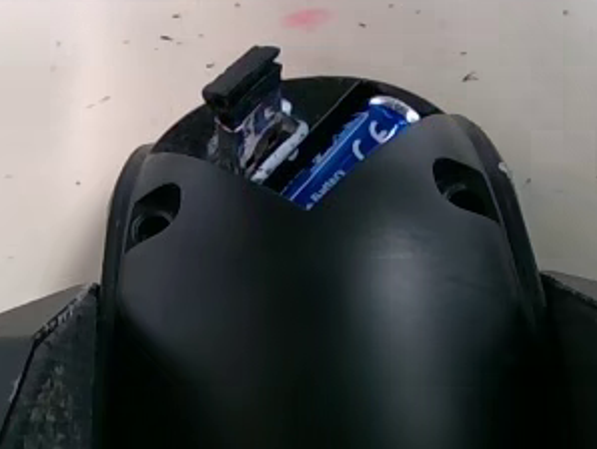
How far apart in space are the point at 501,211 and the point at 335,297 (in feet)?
0.093

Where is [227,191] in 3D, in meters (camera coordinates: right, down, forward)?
(-0.009, -0.004, 0.102)

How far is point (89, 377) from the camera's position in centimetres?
8.9

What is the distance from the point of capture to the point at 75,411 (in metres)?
0.082

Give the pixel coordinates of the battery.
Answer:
(331,149)

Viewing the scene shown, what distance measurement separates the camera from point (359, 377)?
0.085 meters

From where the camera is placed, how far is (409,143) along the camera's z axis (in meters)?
0.106

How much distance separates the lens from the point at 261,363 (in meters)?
0.086

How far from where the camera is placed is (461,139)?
111mm

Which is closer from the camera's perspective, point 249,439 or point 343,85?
point 249,439

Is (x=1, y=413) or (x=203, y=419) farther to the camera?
(x=203, y=419)

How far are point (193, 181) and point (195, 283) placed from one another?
17 mm

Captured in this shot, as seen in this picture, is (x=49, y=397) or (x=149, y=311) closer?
(x=49, y=397)

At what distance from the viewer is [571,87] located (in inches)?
5.61

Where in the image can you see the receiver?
[247, 87]

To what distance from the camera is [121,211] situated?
109mm

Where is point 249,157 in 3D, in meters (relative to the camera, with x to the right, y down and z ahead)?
(-0.007, -0.009, 0.109)
